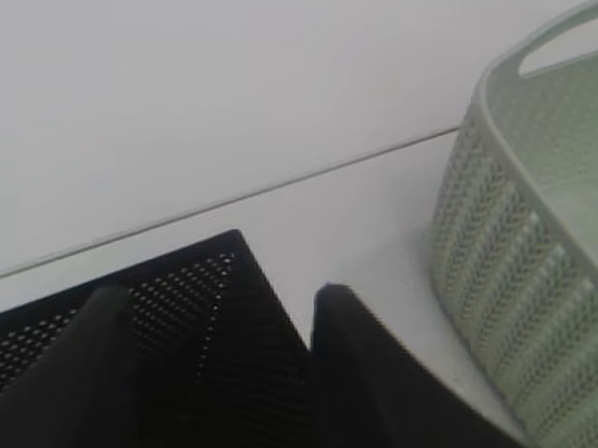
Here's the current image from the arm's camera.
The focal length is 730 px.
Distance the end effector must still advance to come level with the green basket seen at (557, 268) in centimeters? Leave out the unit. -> 7.9
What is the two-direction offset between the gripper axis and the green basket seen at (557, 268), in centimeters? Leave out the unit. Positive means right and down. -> (9.3, 3.2)
